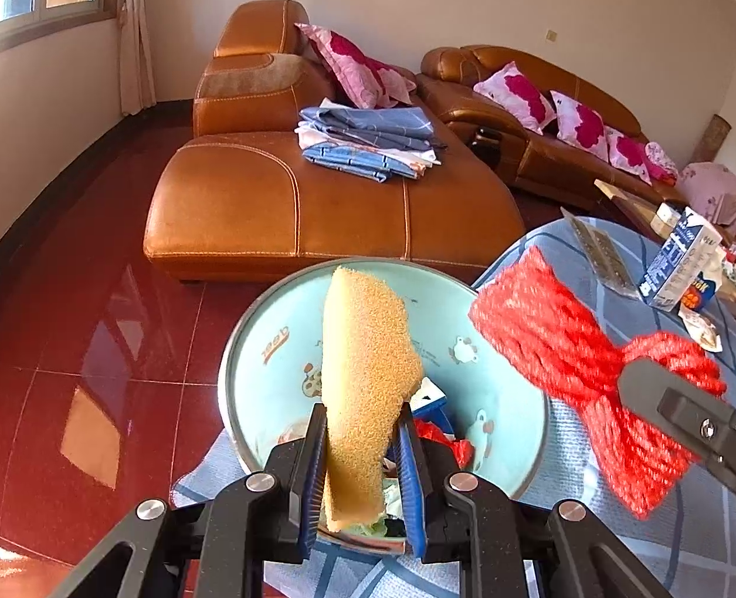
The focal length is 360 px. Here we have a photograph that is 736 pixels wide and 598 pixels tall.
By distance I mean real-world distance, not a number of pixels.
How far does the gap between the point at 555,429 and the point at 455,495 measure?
0.186 meters

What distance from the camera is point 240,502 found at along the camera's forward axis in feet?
0.216

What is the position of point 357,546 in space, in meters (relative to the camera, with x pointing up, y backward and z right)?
(-0.119, -0.146, -0.005)

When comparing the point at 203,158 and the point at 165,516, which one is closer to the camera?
the point at 165,516

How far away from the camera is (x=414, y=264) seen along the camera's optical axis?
0.304 meters

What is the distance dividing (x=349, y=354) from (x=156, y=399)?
844mm

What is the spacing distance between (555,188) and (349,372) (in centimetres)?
218.8

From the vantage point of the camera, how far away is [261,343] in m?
0.255

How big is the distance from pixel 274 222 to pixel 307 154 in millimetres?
223

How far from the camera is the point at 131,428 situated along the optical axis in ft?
2.221

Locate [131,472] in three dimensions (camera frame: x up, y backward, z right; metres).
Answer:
(-0.374, -0.608, -0.526)

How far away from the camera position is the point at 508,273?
0.124 metres

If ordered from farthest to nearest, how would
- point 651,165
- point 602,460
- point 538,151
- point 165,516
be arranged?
point 651,165, point 538,151, point 602,460, point 165,516

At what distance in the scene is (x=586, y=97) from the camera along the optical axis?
2.039 metres

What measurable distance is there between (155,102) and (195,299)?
1956 mm

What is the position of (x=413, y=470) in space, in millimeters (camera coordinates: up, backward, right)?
(-42, -82, 11)

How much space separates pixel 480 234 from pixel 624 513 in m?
0.788

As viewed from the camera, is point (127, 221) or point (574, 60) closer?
point (127, 221)

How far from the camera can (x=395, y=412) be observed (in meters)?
0.106

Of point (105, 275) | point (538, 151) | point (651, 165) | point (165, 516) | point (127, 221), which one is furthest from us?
point (651, 165)

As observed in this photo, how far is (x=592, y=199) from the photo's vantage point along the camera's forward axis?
1.902m

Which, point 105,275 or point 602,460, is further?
point 105,275

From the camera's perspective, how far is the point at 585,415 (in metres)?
0.104
